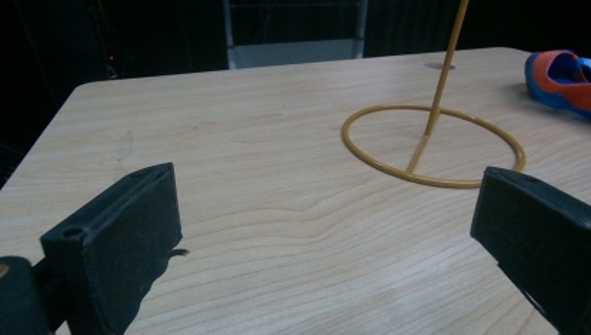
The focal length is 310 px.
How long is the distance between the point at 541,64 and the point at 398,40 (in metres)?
2.241

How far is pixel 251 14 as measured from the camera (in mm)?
1691

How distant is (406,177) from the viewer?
23.9 centimetres

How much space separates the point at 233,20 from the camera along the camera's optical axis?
1655 millimetres

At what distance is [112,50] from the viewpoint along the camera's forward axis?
1672mm

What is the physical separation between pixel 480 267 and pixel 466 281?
0.016 meters

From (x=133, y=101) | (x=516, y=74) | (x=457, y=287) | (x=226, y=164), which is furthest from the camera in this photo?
(x=516, y=74)

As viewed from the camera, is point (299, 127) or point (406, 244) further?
point (299, 127)

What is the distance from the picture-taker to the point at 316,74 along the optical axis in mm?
478

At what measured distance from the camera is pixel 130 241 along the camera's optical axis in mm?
68

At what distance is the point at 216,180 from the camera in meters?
0.238

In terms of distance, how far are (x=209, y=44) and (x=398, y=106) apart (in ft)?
4.959

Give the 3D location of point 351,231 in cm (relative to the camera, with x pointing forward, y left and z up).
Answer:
(19.2, -3.5, -4.0)

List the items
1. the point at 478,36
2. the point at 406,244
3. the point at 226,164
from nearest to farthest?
1. the point at 406,244
2. the point at 226,164
3. the point at 478,36

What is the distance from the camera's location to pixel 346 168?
0.829 ft

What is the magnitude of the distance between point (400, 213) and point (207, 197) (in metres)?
0.134

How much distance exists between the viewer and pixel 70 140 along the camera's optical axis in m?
0.293

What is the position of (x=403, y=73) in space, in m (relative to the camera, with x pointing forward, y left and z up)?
(0.485, -0.169, 0.148)

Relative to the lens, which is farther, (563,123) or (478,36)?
(478,36)

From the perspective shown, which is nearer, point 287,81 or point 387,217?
point 387,217

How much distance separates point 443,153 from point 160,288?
242 millimetres

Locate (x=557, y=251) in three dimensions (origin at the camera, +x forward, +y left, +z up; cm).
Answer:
(6.6, -5.7, -1.8)

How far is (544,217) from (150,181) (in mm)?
94
